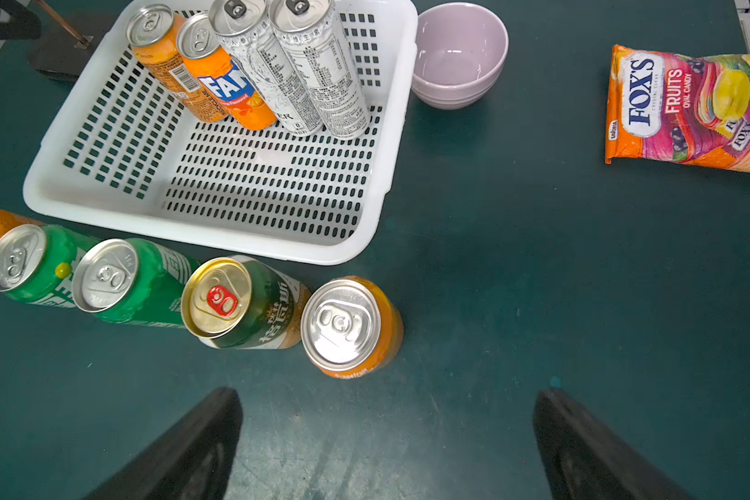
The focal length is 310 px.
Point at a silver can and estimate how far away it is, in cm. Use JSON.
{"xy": [303, 14], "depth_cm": 25.6}
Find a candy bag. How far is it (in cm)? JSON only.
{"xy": [690, 109], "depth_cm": 32.0}
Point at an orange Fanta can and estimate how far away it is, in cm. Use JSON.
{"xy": [211, 65], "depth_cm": 30.7}
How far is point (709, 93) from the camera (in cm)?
31.9
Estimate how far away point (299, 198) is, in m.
0.373
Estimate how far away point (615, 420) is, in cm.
26.7
